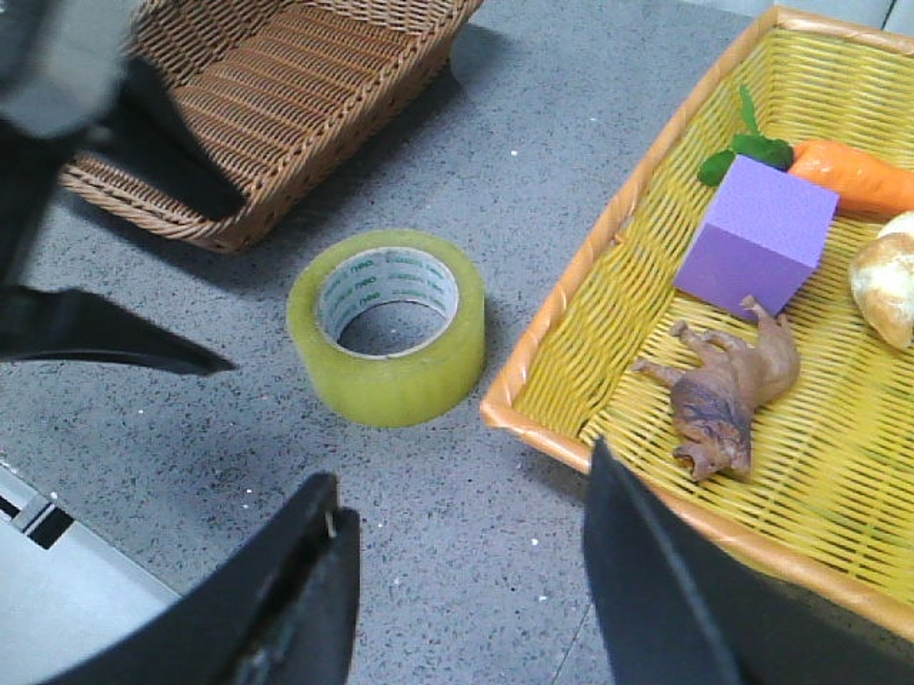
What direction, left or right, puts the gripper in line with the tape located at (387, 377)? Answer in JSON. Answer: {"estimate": "left"}
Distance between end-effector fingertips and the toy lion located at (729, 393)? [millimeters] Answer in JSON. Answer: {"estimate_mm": 265}
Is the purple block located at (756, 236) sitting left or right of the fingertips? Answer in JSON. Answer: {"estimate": "right"}
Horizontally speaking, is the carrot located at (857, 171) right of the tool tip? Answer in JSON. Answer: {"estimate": true}
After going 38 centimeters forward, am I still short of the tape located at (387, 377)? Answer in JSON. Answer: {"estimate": false}
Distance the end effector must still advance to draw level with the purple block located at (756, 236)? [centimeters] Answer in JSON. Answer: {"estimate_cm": 27}
